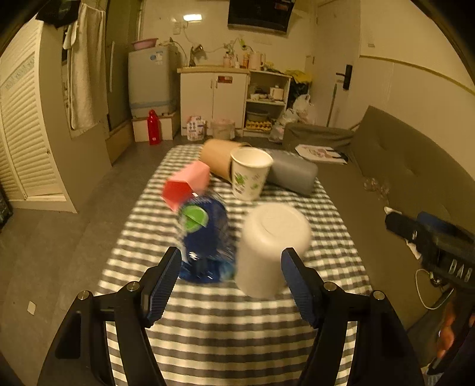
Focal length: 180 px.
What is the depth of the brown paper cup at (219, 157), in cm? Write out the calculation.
True span ≈ 7.4 cm
Endpoints: (212, 172), (228, 140)
Span in pixels = √((228 − 212)² + (172 − 140)²) = 36 px
Depth = focal length × true span / span in pixels = 180 × 7.4 / 36 = 37.0 cm
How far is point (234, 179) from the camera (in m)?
0.328
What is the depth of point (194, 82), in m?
1.620
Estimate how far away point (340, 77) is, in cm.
119.8
